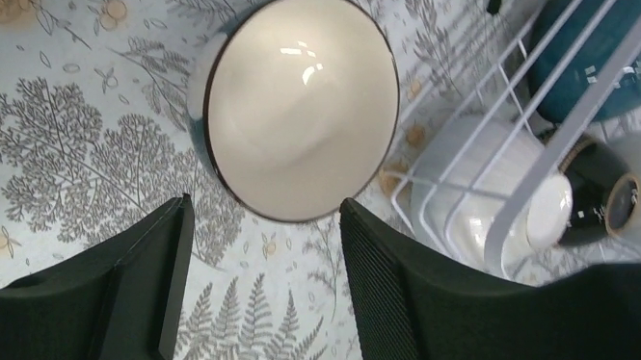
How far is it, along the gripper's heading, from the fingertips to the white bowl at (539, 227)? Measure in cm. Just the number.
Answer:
5.2
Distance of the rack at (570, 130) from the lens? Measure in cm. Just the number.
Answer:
22.3
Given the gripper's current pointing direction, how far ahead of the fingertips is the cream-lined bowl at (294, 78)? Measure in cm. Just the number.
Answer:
10.7
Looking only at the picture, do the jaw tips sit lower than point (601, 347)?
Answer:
no
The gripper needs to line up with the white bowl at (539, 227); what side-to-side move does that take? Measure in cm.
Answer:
17.8 right
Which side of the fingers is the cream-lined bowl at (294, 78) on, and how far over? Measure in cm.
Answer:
1.6 right
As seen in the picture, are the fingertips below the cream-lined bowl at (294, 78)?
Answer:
yes
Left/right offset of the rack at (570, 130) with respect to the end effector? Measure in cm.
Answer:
16.5 right
